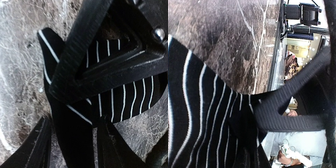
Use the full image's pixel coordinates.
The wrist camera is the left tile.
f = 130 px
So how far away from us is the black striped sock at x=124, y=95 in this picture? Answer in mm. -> 113 mm
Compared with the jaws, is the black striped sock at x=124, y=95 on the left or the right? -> right
